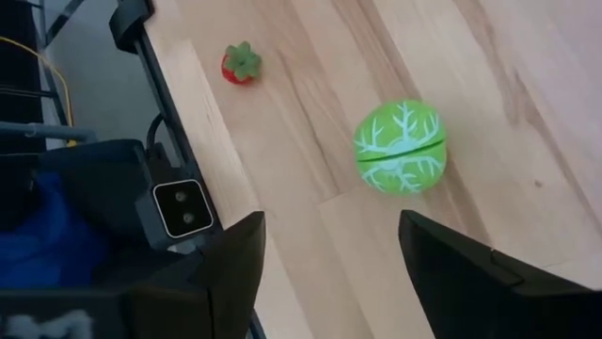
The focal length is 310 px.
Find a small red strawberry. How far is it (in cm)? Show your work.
Position in the image: (241, 61)
Edge pixels: (241, 43), (241, 84)
Size in the image = 84 - 43 = 41 px
True size: about 2.8 cm
Distance = focal length * true size / size in the image = 310 * 2.8 / 41 = 21.2 cm
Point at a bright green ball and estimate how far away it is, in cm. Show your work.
Position in the image: (400, 133)
Edge pixels: (396, 101), (404, 193)
Size in the image = sqrt((404 - 396)^2 + (193 - 101)^2) = 92 px
True size: about 4.8 cm
Distance = focal length * true size / size in the image = 310 * 4.8 / 92 = 16.2 cm
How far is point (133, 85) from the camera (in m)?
1.516
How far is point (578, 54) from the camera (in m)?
0.149
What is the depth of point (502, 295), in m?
0.057
